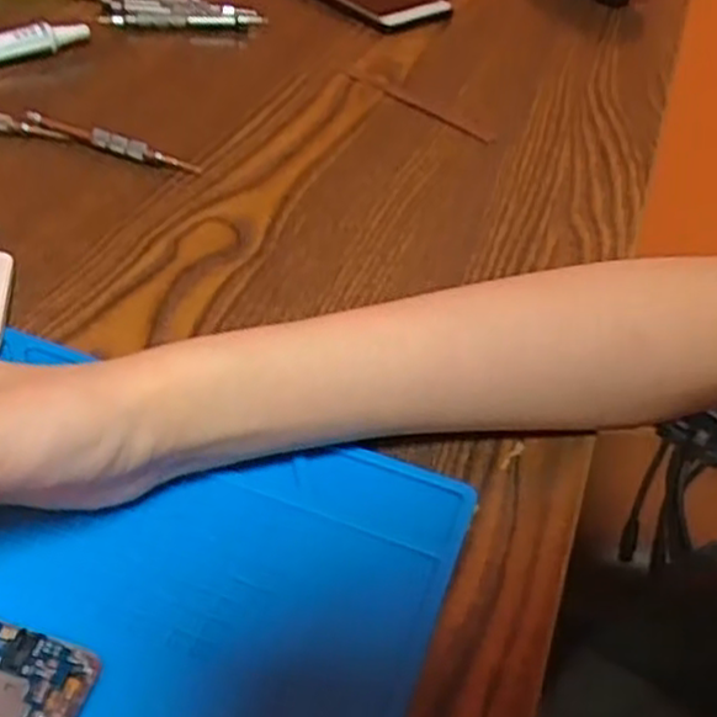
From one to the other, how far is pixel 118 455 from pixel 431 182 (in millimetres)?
269

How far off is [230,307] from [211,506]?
0.369ft

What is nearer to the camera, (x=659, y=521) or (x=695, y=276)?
(x=695, y=276)

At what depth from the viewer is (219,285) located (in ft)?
1.331

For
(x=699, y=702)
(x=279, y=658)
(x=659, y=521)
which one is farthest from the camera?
(x=659, y=521)

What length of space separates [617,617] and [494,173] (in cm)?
32.7

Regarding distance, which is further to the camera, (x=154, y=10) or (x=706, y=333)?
(x=154, y=10)

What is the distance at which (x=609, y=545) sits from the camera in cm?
70.6

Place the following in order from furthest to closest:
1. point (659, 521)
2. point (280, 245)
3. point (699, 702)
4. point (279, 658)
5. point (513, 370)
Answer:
point (659, 521) > point (699, 702) > point (280, 245) > point (513, 370) > point (279, 658)

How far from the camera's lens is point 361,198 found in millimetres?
466

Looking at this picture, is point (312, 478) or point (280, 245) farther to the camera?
point (280, 245)

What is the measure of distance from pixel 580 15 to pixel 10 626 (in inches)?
24.69

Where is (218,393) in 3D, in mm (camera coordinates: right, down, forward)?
(-45, 11, 287)

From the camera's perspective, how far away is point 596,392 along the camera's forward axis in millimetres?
336

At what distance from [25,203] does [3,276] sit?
68 millimetres

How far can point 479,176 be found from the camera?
0.495 metres

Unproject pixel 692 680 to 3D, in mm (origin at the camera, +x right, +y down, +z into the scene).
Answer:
(219, 211, 589)

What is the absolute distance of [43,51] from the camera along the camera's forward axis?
54.9 centimetres

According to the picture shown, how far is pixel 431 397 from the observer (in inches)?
12.40

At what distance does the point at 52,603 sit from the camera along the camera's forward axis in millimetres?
272

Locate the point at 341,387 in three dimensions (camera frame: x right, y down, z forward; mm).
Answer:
(-6, 10, 300)

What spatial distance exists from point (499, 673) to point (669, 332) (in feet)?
0.467

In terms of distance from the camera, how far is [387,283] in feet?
1.365
